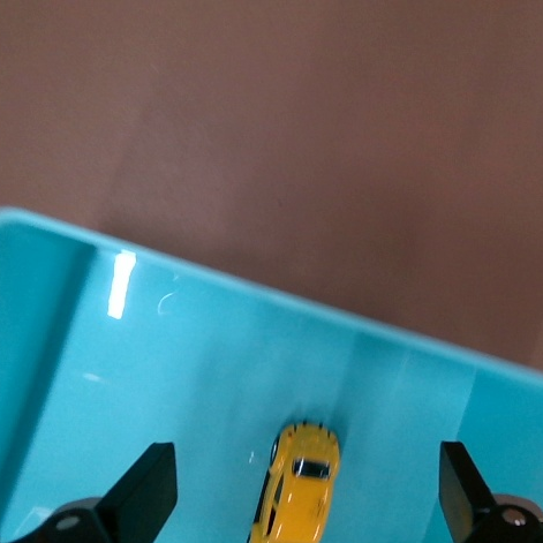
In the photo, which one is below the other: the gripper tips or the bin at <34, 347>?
In the photo, the gripper tips are below the bin at <34, 347>.
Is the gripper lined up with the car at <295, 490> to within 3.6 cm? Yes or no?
No.
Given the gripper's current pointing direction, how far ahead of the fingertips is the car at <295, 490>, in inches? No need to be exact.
Approximately 4 in.
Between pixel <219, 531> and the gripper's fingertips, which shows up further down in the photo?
In the photo, pixel <219, 531> appears further down.
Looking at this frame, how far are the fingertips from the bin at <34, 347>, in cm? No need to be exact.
I'd put it at 19 cm.
